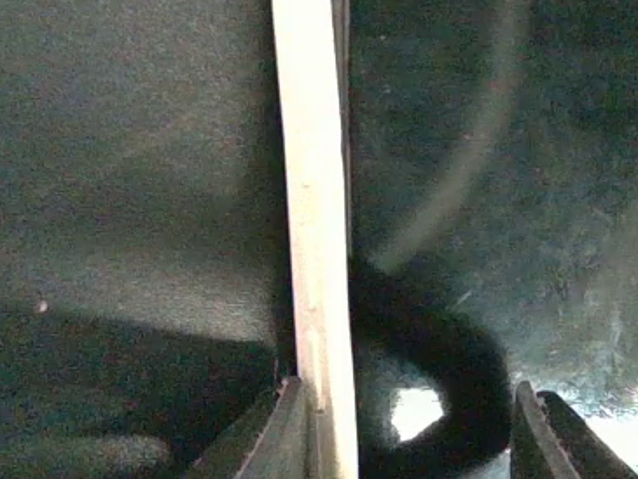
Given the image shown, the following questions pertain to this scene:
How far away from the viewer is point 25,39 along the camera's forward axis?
0.249 feet

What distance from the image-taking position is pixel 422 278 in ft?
0.29

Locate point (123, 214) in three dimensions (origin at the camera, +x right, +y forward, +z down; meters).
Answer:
(-0.023, 0.084, -0.003)

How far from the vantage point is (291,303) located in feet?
0.32

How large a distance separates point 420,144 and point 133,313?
0.134 ft

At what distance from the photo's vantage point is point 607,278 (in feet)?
0.33

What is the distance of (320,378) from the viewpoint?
9.0cm

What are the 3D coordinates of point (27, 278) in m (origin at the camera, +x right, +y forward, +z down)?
(-0.031, 0.079, 0.004)

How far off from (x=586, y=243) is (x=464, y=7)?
1.55 inches

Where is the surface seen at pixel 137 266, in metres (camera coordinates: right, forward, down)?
(-0.022, 0.086, 0.003)

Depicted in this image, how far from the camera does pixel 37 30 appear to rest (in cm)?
7.6

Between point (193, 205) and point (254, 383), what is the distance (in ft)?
0.09

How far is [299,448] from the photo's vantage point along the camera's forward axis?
0.09 metres

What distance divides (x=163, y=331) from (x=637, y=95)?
7.5 cm

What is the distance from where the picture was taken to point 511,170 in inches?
3.61

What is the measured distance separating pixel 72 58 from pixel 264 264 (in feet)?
0.12

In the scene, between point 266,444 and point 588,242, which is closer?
point 266,444

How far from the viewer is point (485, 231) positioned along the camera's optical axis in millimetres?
92
